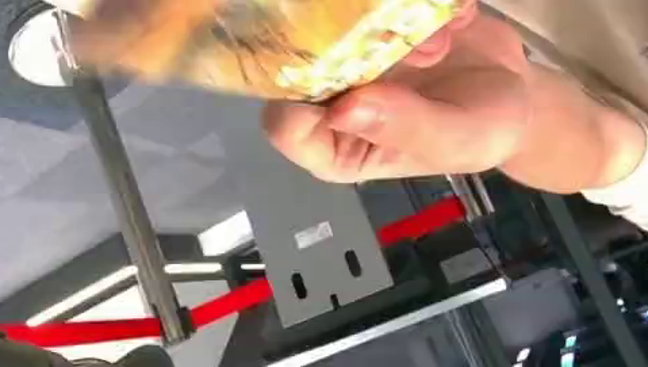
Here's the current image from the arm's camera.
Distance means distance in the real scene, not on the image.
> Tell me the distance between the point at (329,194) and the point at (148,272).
~621 mm
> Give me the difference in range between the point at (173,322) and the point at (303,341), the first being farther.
~399 mm
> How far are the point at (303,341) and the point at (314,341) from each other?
~19 mm
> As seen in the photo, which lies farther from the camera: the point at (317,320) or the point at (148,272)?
The point at (148,272)
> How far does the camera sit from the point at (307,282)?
~1028 mm
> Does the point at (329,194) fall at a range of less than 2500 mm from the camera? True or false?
True
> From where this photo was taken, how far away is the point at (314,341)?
~988 mm
